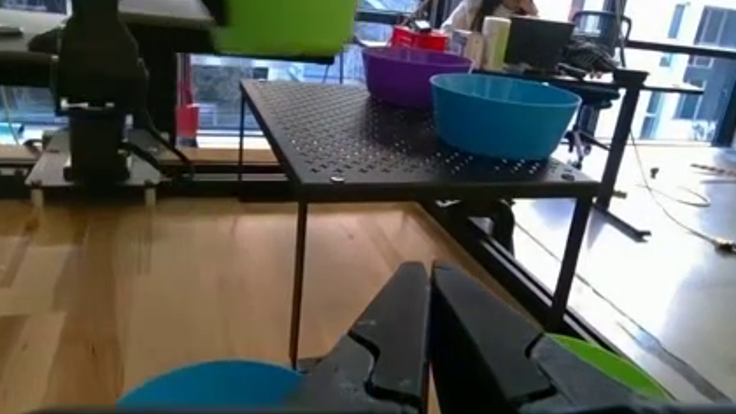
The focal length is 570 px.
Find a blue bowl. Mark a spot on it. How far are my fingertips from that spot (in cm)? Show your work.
Where the fingertips would meet: pixel (432, 285), depth ≈ 10.9 cm
Blue bowl: pixel (502, 114), depth ≈ 41.6 cm
Ahead = object depth − fingertip depth = 41.6 − 10.9 = 30.7 cm
Right of the fingertips ≈ 8.1 cm
Down from the fingertips ≈ -7.3 cm
Distance = √(ahead² + right² + down²) = √(30.7² + 8.1² + (-7.3)²) = 32.6 cm
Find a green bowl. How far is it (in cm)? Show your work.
Position in the image: (291, 16)
Edges: (227, 15), (353, 22)
Span in the image = √((353 − 227)² + (22 − 15)²) = 126 px
Real span ≈ 8.6 cm
Distance from the camera = focal length × real span ÷ span in the image = 570 × 8.6 ÷ 126 = 38.9 cm
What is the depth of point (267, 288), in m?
0.482
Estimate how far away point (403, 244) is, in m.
0.600
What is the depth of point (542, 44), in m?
2.492
